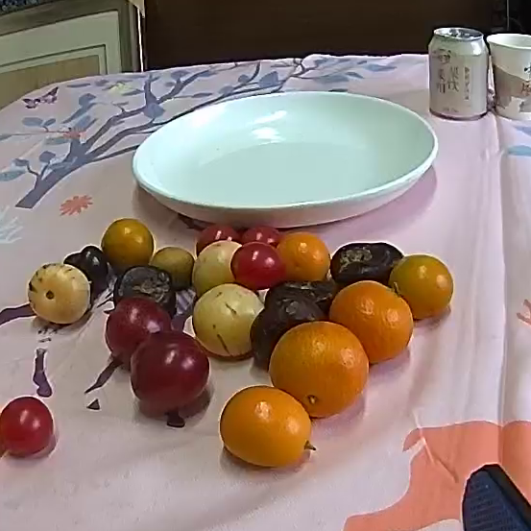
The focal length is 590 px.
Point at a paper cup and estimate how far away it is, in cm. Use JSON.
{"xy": [520, 57], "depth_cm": 51.2}
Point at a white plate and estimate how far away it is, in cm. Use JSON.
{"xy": [285, 160], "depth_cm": 52.1}
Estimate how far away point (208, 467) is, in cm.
27.5
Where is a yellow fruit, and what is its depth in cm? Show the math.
Pixel: (264, 424)
Edges: (220, 415), (309, 437)
Apparent size = √((309 − 220)² + (437 − 415)²) = 92 px
True size ≈ 4.1 cm
Distance = focal length × true size ÷ apparent size = 590 × 4.1 ÷ 92 = 26.3 cm
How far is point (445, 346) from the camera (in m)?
0.312
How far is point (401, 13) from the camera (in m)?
1.188
